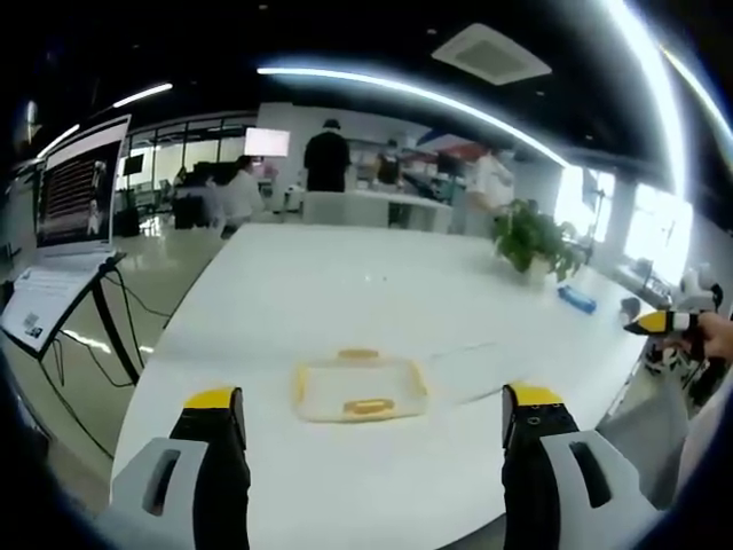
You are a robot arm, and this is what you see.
Tell me the distance from the viewpoint to point x=293, y=162. In meters, please.

4.10 m

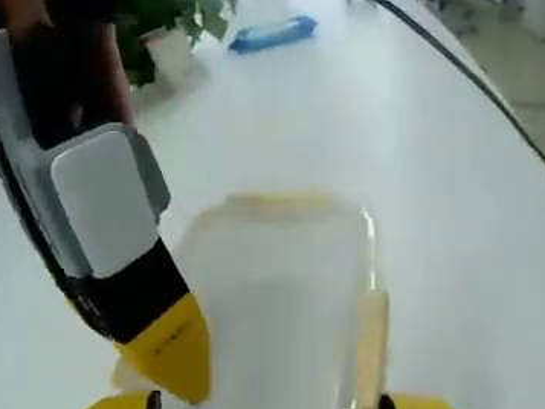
Tell me the distance from the viewpoint to point x=390, y=107. In meters, please.

0.34 m

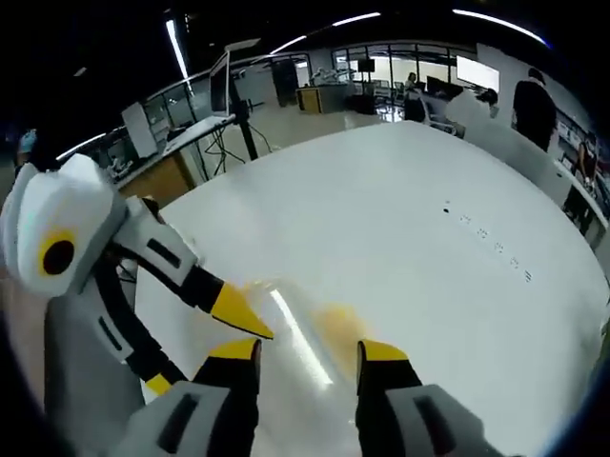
Tell me the distance from the viewpoint to point x=225, y=271. In meters, please.

0.28 m

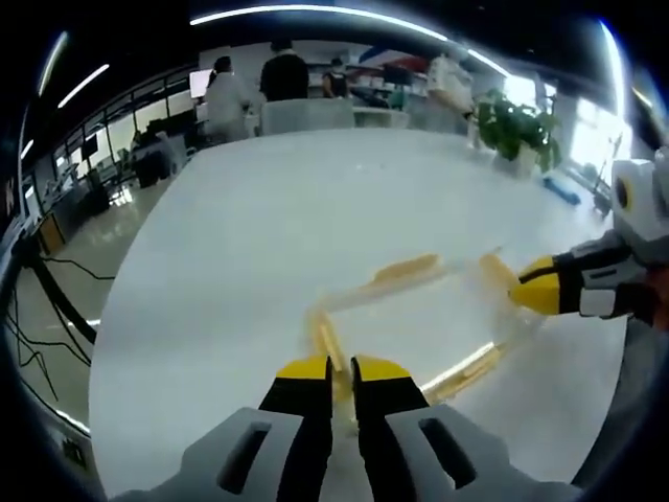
Tell me the distance from the viewpoint to point x=387, y=73. In meters, please.

3.04 m

